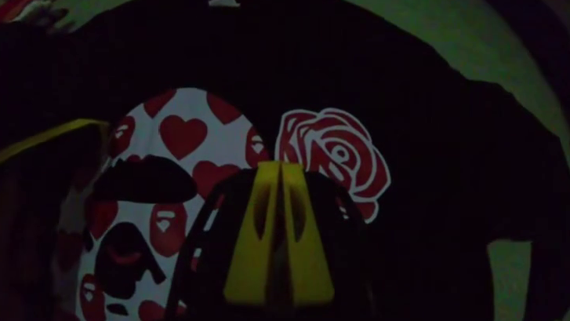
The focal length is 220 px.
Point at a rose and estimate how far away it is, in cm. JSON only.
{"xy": [335, 151], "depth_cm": 21.8}
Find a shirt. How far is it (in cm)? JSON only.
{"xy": [418, 105], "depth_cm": 24.2}
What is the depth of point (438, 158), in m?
0.219
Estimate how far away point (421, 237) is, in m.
0.191
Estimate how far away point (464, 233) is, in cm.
18.9
